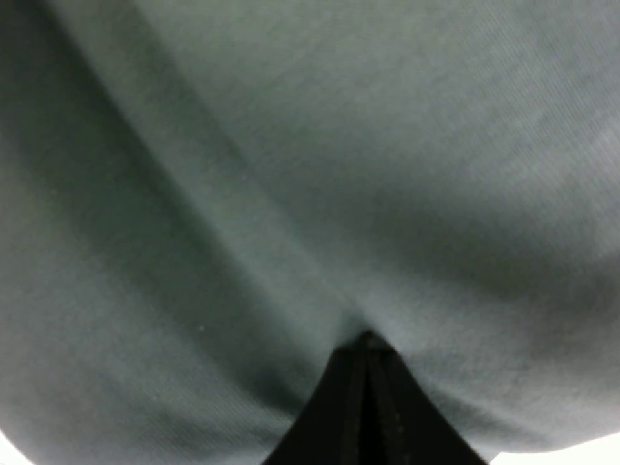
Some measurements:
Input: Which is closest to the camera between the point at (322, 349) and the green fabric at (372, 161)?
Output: green fabric at (372, 161)
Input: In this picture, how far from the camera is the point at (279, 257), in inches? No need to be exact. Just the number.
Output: 5
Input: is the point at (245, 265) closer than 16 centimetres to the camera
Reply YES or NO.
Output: YES
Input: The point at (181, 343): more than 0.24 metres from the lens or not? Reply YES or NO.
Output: NO
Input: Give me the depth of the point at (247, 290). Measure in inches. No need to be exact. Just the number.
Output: 5
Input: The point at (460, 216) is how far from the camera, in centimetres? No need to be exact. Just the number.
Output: 11
